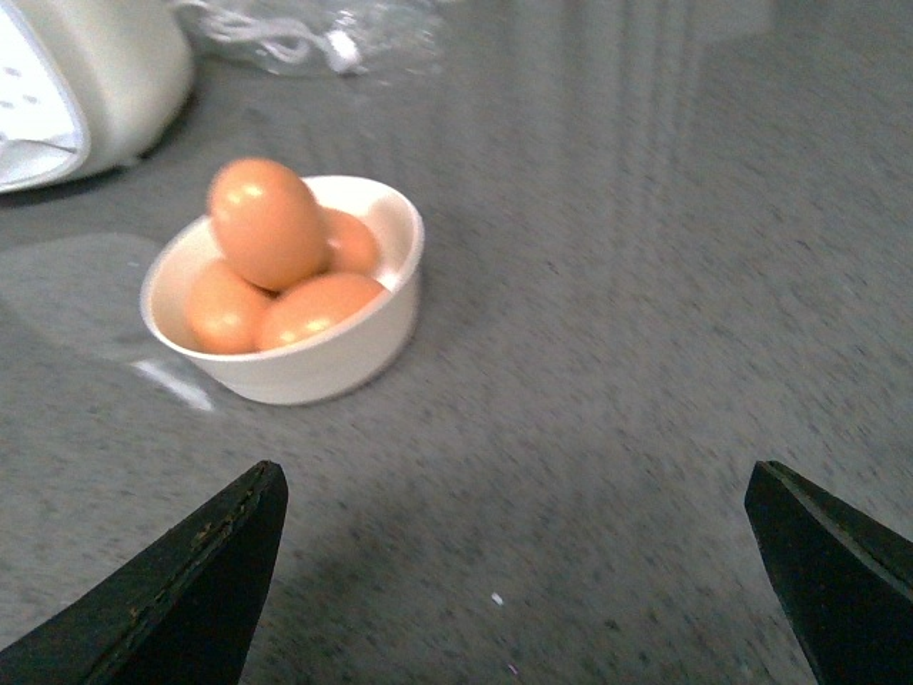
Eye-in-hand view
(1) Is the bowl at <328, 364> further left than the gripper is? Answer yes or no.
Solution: yes
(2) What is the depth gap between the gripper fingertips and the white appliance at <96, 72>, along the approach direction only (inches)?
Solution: approximately 13.0 in
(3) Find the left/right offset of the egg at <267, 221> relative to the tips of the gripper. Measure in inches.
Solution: left 3.1 in
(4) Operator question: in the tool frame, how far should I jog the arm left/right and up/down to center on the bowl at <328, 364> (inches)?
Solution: left 2.3 in and down 1.7 in
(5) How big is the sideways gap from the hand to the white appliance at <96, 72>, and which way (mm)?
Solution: left 245 mm
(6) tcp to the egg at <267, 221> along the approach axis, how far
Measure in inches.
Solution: approximately 5.2 in
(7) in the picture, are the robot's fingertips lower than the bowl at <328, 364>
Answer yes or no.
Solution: yes
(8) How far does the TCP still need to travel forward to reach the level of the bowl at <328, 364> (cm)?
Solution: approximately 10.8 cm
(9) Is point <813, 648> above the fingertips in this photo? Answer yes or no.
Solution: no
